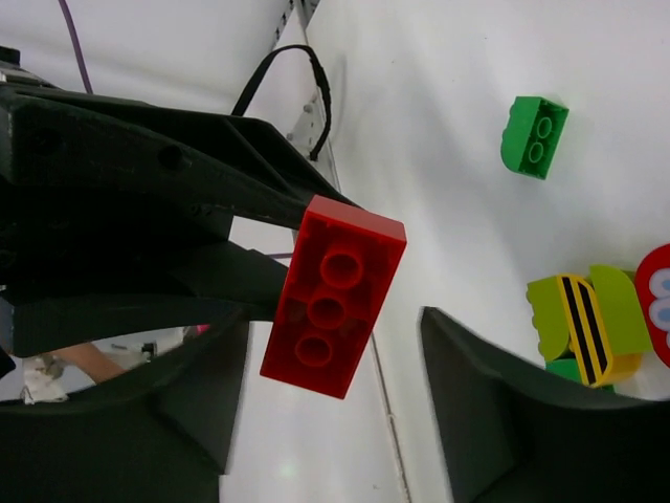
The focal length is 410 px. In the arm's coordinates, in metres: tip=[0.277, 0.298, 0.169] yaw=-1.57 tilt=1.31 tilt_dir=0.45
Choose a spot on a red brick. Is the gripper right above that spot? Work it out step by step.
Red brick: at (334, 299)
Spot straight below the gripper: (334, 316)
Offset right in the image ≈ 0.015 m
Offset up in the image ≈ 0.004 m
Image right, in the arm's axes = (cos(yaw), sin(yaw)) = (cos(-1.57), sin(-1.57)) = (0.001, -1.000)
Image up, in the arm's axes = (-sin(yaw), cos(yaw)) = (1.000, 0.001)
Move = offset right * image right + offset up * image up = 0.015 * (0.001, -1.000) + 0.004 * (1.000, 0.001) = (0.004, -0.015) m
Target = tip + move = (0.277, 0.298) + (0.004, -0.015) = (0.281, 0.283) m
Length of the move = sqrt(0.004^2 + (-0.015)^2) = 0.016 m
Lined up (within 0.02 m)? 0.016 < 0.02, so yes
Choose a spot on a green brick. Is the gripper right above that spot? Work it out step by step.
Green brick: at (535, 134)
Spot straight below the gripper: (334, 316)
Offset right in the image ≈ -0.010 m, after correcting for the viewing angle (in raw pixels, the point is right of the landing spot)
Offset up in the image ≈ 0.119 m
Image right, in the arm's axes = (cos(yaw), sin(yaw)) = (cos(-1.57), sin(-1.57)) = (0.001, -1.000)
Image up, in the arm's axes = (-sin(yaw), cos(yaw)) = (1.000, 0.001)
Move = offset right * image right + offset up * image up = -0.010 * (0.001, -1.000) + 0.119 * (1.000, 0.001) = (0.119, 0.010) m
Target = tip + move = (0.277, 0.298) + (0.119, 0.010) = (0.396, 0.308) m
Length of the move = sqrt(0.119^2 + 0.010^2) = 0.119 m
Lined up (within 0.02 m)? 0.119 >= 0.02, so no
